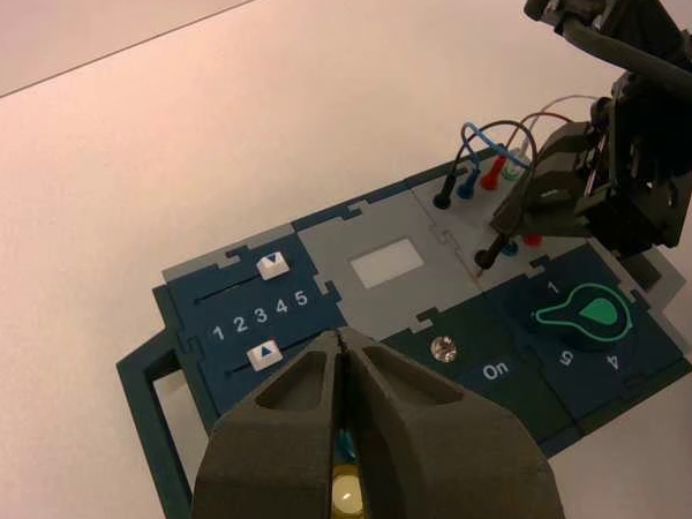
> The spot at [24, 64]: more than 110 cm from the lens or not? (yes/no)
No.
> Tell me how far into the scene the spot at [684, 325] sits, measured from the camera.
Around 47 cm.
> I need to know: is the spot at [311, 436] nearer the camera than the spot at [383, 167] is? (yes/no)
Yes.
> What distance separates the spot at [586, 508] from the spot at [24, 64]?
Around 69 cm.
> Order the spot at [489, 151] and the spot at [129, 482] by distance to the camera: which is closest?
The spot at [129, 482].
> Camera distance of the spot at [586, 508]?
Around 38 cm.
